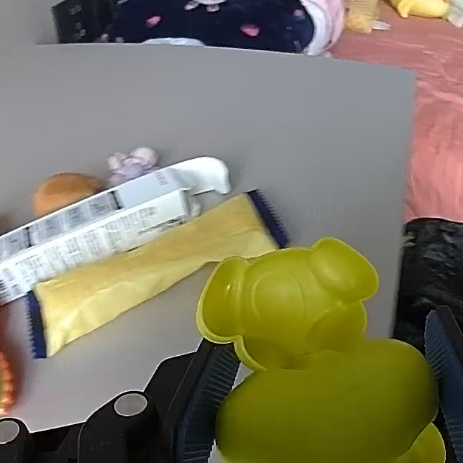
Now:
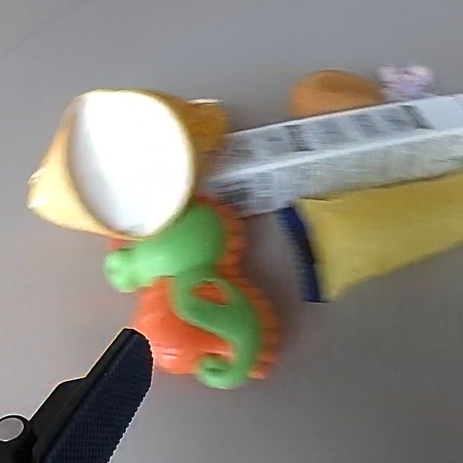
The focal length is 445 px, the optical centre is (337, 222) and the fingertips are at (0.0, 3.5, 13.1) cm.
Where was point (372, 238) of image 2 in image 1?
[73, 305]
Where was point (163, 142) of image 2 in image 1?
out of view
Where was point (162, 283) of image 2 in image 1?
out of view
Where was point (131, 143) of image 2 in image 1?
out of view
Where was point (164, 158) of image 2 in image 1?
out of view
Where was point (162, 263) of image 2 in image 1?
out of view
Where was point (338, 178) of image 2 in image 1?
[62, 262]
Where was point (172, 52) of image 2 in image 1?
out of view
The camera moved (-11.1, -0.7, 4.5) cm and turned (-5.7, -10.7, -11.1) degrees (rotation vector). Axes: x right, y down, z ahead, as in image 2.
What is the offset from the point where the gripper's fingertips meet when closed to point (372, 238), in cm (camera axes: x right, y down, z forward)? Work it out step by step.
Match in image 1: (73, 305)
Lens distortion: too large to triangulate
Depth by eye ≈ 16.8 cm
Right of the camera = (x - centre x) · depth / focal length = (372 - 337) · 16.8 / 445 = 1.3 cm
Down from the camera = (y - centre y) · depth / focal length = (238 - 222) · 16.8 / 445 = 0.6 cm
From the fingertips = (right, down, depth) - fingertips = (1.3, 0.6, 16.8) - (0.0, 3.5, 13.1) = (1.3, -2.9, 3.7) cm
Between the fingers? no
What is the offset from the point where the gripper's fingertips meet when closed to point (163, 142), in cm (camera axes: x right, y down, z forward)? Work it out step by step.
Match in image 1: out of view, so can't triangulate
Depth by eye ≈ 13.9 cm
Right of the camera ≈ -5.8 cm
Down from the camera ≈ -2.7 cm
From the fingertips = (right, down, depth) - fingertips = (-5.8, -2.7, 13.9) - (0.0, 3.5, 13.1) = (-5.8, -6.2, 0.8) cm
Between the fingers? no
